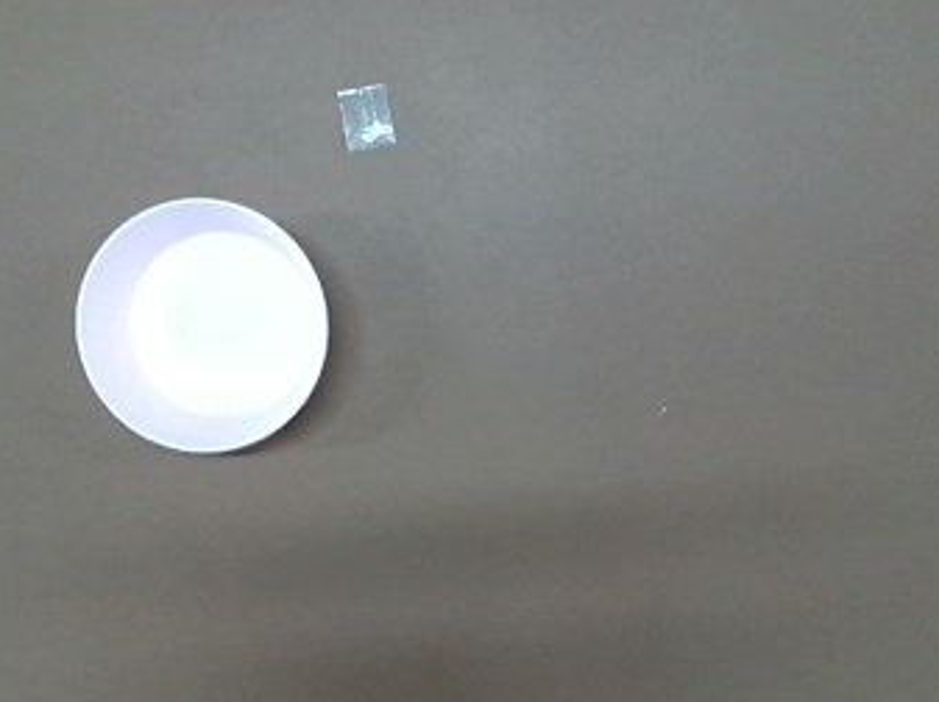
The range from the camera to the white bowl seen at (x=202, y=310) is 0.541 m.
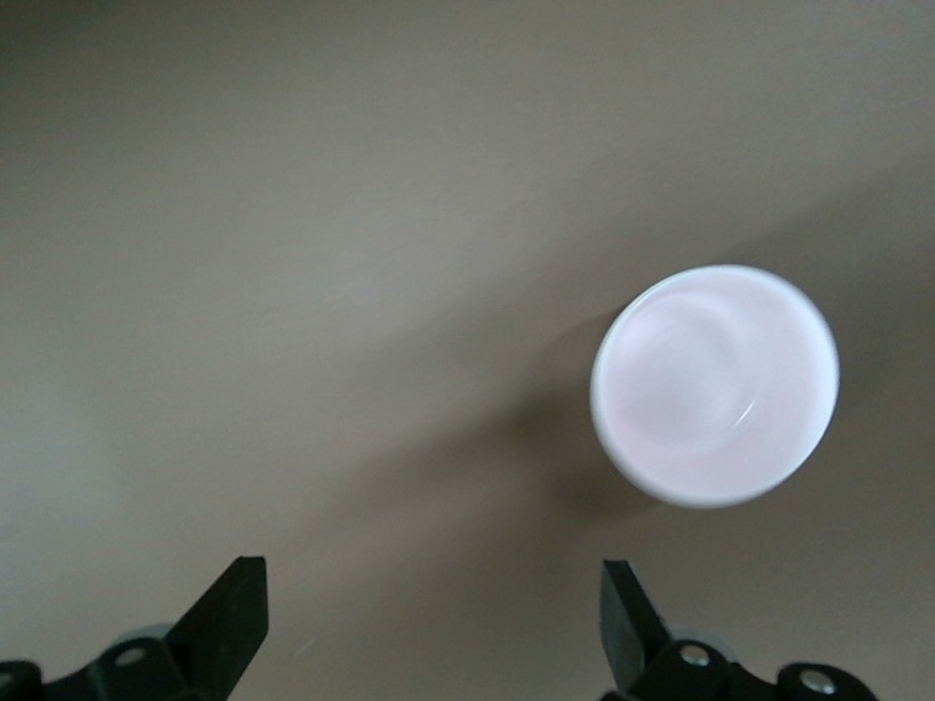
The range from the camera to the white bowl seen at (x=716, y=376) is 0.320 m.
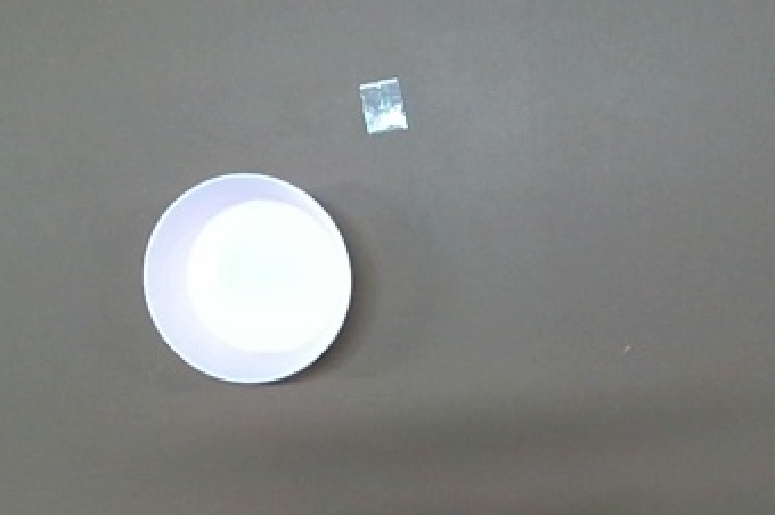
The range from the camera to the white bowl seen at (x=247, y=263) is 0.536 m.
